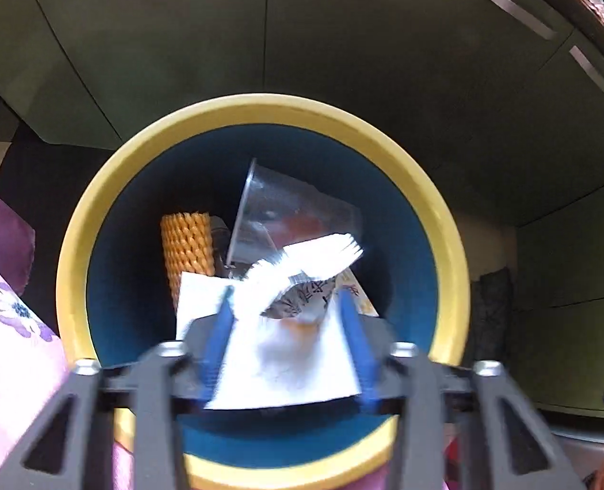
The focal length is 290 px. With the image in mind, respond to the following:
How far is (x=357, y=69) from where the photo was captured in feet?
1.247

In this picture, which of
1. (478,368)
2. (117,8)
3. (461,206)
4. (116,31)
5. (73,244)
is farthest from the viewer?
(461,206)

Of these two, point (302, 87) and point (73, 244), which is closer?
point (73, 244)

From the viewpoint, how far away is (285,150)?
0.186 meters

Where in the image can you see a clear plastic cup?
(285, 211)

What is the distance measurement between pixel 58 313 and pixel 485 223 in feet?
3.595

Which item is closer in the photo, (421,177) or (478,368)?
(478,368)

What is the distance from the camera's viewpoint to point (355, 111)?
18.87 inches

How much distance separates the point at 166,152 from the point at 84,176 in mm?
821

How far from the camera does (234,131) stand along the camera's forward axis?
6.62 inches

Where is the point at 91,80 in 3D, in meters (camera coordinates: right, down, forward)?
(-0.430, -0.330, 0.412)

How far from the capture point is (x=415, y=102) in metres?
0.425

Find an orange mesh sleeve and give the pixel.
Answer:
(187, 244)

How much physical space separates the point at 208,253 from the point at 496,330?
3.466 ft

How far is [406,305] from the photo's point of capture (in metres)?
0.193

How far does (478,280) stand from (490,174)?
0.446 metres

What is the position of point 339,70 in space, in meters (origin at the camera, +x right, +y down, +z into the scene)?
(0.061, -0.263, 0.387)

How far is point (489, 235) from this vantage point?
0.912m

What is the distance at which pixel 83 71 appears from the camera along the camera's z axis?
1.260 ft
